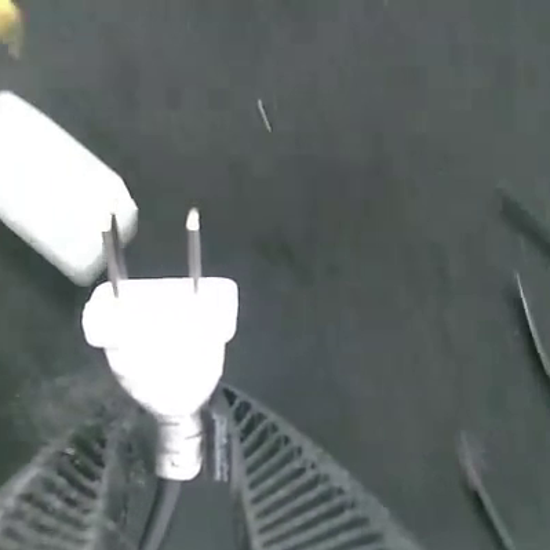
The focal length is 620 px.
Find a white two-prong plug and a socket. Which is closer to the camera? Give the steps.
White two-prong plug: pixel (160, 331), depth ≈ 10.6 cm
Socket: pixel (43, 179), depth ≈ 19.2 cm
Compare the depths: 10.6 < 19.2
Closer to the camera: white two-prong plug
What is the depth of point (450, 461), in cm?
23.2
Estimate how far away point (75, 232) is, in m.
0.193
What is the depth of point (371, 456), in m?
0.225
